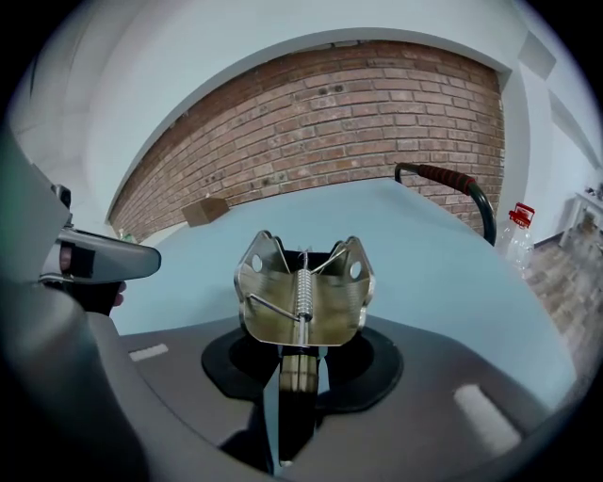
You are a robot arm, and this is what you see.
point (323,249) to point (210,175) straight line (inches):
35
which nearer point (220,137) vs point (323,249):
point (323,249)
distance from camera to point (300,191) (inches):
27
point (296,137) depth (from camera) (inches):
23
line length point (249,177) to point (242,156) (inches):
5
